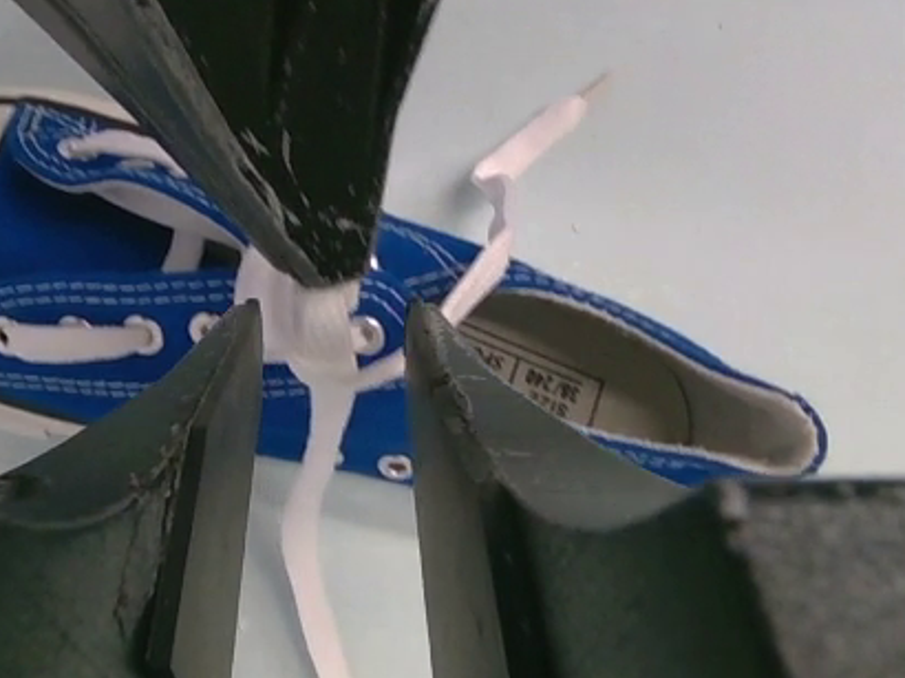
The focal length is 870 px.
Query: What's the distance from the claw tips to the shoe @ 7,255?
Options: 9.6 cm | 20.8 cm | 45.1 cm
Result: 9.6 cm
